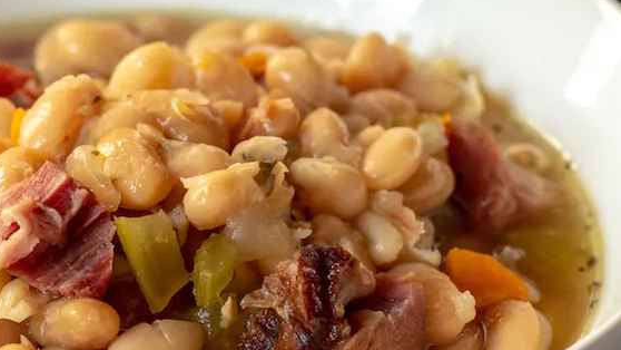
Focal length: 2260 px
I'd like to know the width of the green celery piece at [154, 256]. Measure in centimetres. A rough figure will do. 1
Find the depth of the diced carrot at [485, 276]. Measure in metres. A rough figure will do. 0.49
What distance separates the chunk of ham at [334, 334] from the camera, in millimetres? 455
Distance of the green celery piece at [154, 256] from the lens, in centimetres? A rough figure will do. 46
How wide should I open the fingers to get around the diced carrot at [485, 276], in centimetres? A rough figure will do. 1
